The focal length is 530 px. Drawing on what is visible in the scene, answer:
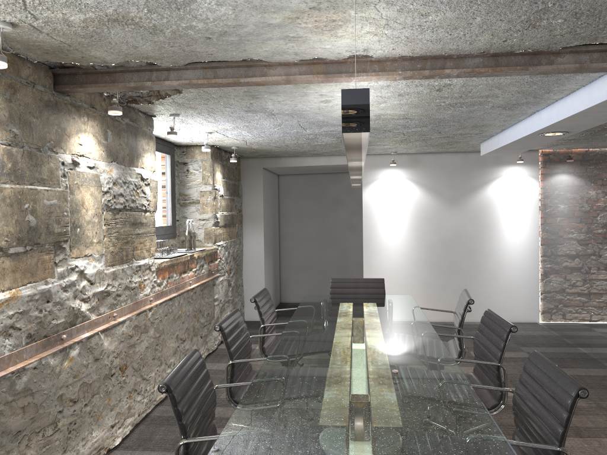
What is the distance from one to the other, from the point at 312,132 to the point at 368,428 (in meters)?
3.40

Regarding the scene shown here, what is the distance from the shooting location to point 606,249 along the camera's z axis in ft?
15.7

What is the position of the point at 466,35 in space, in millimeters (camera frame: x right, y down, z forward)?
(678, -798, 2182)

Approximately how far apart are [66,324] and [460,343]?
7.88ft

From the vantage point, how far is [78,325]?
109 inches

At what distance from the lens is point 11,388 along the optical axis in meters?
2.27

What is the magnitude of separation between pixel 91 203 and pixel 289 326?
1.39 meters

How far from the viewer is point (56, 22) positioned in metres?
1.97

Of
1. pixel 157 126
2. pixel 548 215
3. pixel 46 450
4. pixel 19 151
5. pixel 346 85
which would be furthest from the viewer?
pixel 548 215

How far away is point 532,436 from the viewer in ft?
6.48

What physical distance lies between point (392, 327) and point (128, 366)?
1723 millimetres

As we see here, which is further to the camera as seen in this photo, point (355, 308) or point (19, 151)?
point (355, 308)

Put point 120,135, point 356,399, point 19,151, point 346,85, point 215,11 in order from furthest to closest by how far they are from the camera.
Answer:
point 120,135
point 346,85
point 19,151
point 356,399
point 215,11

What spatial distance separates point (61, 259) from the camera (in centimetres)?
268

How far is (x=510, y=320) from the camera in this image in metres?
6.60

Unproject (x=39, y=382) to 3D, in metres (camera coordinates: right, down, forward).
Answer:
(-1.22, 0.72, 2.43)

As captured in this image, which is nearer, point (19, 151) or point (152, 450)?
point (19, 151)

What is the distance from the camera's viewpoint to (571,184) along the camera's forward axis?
5532mm

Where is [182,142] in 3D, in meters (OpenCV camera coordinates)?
(-1.23, -0.86, 5.34)

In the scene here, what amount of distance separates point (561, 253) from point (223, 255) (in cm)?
376

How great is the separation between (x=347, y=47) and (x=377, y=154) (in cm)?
445

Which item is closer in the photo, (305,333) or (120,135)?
(305,333)

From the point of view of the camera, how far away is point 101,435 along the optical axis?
301 centimetres
